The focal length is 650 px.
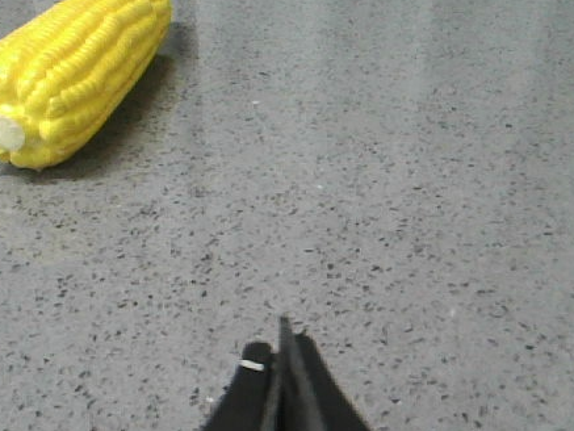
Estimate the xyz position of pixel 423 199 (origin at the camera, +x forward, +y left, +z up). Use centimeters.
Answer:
(24.7, -5.2, 0.6)

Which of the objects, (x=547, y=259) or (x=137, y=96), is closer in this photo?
(x=547, y=259)

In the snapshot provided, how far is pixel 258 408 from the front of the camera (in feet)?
0.290

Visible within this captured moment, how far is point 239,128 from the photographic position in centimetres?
29.3

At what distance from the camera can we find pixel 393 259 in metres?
0.218

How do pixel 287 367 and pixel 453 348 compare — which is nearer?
pixel 287 367

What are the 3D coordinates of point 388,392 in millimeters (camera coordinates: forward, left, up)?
(173, -27, -47)

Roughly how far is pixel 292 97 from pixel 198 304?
151 millimetres

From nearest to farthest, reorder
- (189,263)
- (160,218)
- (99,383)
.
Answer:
(99,383)
(189,263)
(160,218)

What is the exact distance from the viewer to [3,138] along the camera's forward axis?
0.236 metres

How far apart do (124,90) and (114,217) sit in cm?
7.6

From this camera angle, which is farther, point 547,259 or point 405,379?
point 547,259

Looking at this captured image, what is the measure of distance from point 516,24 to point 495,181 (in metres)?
0.193

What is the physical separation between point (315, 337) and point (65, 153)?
0.414 ft

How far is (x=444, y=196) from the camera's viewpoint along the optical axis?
0.249 metres

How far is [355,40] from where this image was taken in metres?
0.384

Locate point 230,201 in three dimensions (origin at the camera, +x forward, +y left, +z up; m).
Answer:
(0.244, 0.021, 0.005)

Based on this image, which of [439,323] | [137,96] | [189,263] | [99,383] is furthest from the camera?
[137,96]

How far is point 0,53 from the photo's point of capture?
239 mm

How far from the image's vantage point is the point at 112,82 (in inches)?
10.53

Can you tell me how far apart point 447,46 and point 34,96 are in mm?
239

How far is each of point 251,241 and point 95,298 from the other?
56 mm

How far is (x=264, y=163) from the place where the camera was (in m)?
0.267
